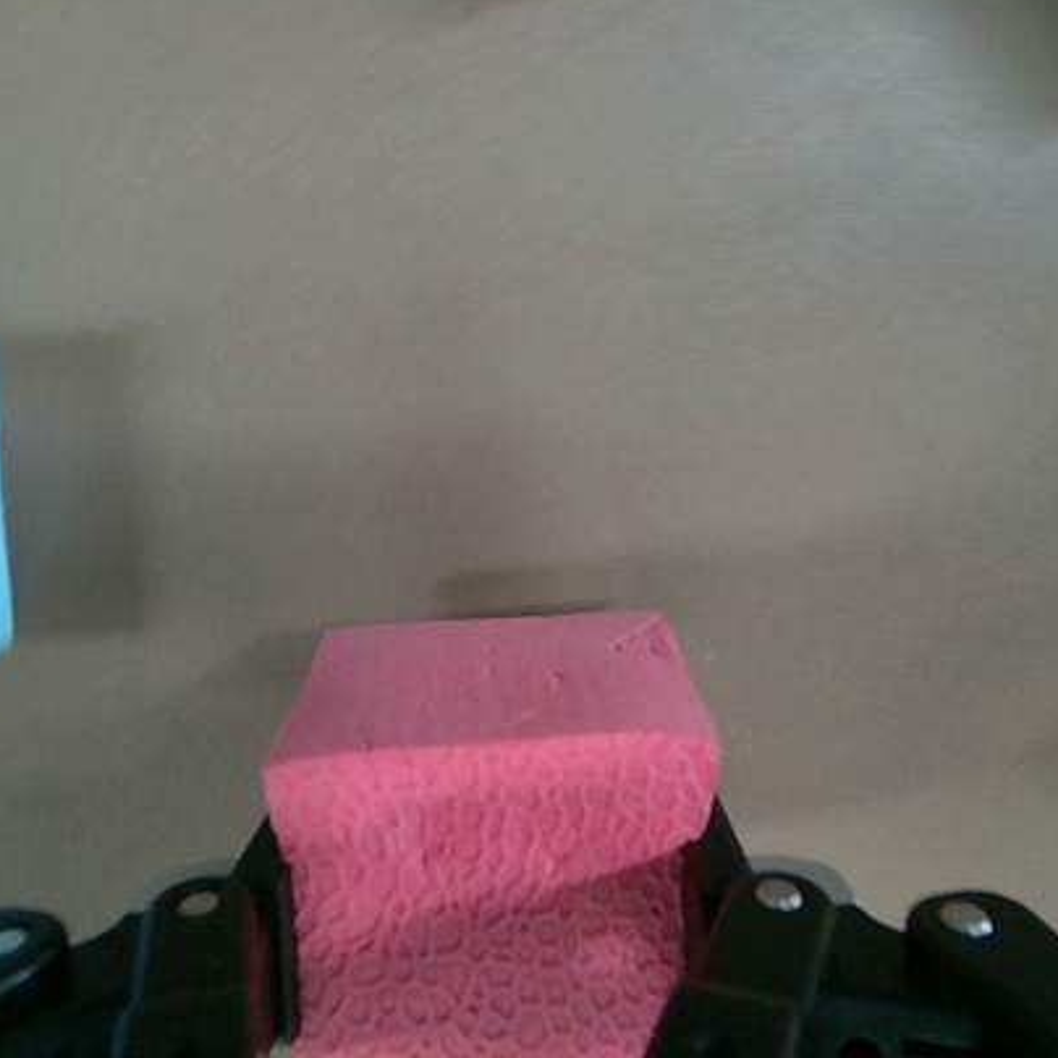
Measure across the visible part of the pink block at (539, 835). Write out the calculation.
Real size ~ 5.2 cm
Endpoints: (278, 835), (697, 835)
Apparent size = 697 - 278 = 419 px
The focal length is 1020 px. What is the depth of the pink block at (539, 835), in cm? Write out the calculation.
Depth = focal length * real size / apparent size = 1020 * 5.2 / 419 = 12.7 cm
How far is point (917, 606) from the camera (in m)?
0.216
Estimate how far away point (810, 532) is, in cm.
21.2
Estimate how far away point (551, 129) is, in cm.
19.9
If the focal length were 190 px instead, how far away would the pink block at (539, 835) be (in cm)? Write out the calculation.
Depth = focal length * real size / apparent size = 190 * 5.2 / 419 = 2.4 cm
